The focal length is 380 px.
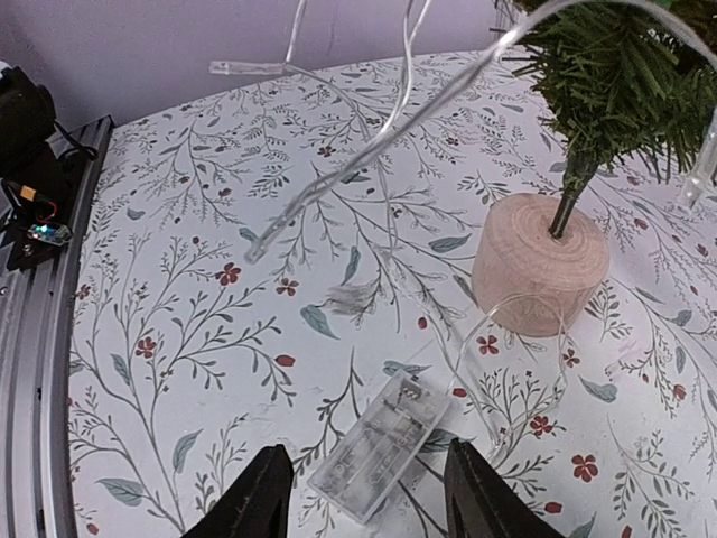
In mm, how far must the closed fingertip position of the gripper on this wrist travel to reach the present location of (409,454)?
94

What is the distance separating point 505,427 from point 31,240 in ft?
1.36

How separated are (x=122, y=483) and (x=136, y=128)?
1.457ft

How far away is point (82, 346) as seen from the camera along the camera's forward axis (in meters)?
0.22

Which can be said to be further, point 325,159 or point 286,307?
point 325,159

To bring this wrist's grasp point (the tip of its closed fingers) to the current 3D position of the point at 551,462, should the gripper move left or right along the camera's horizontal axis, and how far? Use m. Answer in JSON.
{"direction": "right", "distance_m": 0.100}

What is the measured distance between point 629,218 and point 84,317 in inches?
18.24

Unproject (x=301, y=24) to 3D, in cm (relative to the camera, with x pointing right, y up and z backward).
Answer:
(-9.1, 37.9, -51.0)

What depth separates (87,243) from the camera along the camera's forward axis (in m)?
0.29

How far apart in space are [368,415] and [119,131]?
1.621ft

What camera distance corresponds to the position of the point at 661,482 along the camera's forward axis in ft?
0.48

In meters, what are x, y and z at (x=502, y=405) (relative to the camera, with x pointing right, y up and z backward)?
(0.078, -0.076, -0.190)

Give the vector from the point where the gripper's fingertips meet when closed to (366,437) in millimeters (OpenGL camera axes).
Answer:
(2, -34, -88)

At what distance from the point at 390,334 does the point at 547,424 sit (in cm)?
10.6

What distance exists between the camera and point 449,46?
0.63 metres

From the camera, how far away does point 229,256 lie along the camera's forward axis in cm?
26.9

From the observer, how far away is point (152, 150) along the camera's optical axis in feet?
1.26

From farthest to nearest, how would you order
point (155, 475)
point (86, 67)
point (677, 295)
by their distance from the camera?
1. point (86, 67)
2. point (677, 295)
3. point (155, 475)

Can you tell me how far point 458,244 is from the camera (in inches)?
10.62

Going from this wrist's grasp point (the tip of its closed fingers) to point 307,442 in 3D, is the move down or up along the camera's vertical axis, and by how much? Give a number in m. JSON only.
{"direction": "down", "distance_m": 0.038}

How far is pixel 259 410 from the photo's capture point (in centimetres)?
19.3

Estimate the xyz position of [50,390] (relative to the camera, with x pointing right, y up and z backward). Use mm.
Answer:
(-213, -85, -193)

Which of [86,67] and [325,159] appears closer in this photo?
[325,159]

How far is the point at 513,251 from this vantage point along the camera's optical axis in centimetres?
19.9

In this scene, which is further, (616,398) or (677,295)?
(677,295)

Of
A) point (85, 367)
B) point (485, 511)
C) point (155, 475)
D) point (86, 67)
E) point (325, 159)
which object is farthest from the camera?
point (86, 67)

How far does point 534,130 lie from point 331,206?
0.26 m
